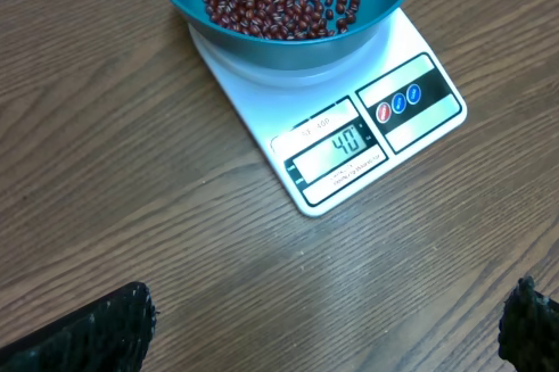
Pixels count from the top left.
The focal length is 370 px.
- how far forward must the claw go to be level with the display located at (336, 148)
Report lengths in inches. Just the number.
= 6.9
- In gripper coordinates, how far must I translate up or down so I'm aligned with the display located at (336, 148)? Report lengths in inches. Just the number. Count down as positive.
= 1.1
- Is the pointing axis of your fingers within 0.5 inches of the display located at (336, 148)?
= no
